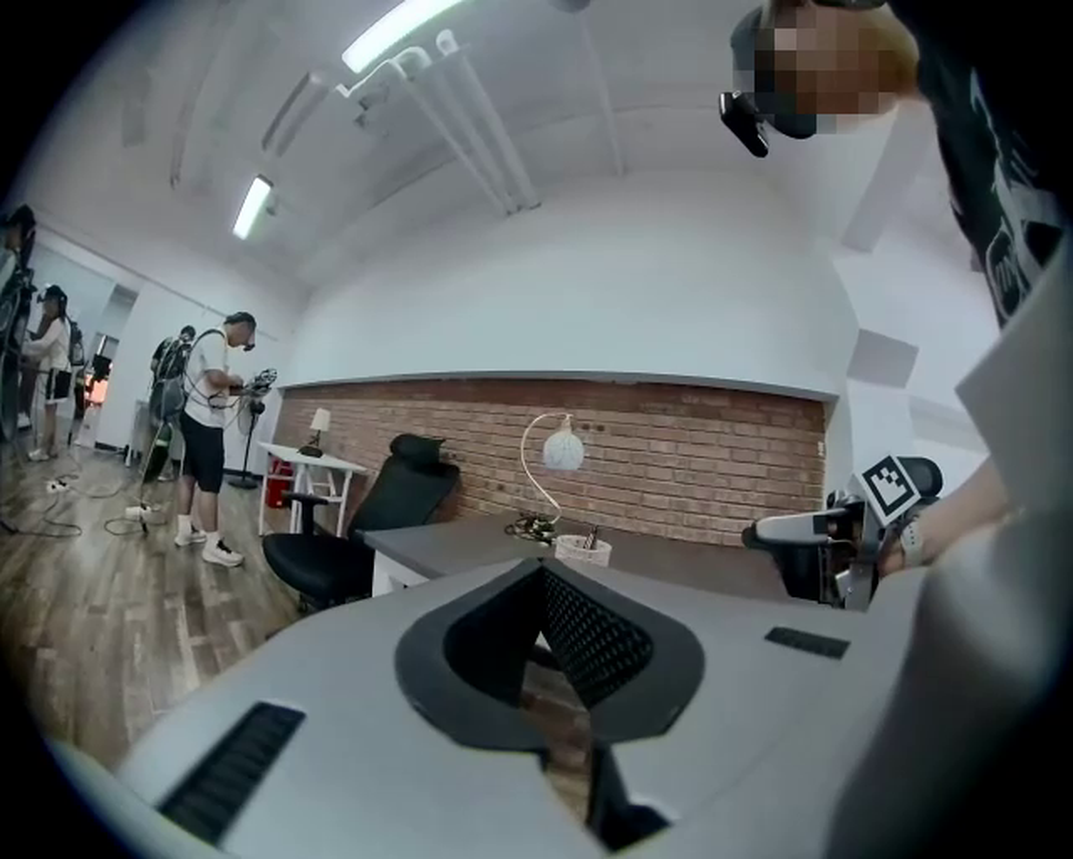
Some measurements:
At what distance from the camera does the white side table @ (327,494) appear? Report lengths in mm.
1548mm

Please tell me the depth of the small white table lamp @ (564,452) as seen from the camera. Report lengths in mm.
772mm

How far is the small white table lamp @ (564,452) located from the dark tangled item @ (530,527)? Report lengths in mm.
259mm

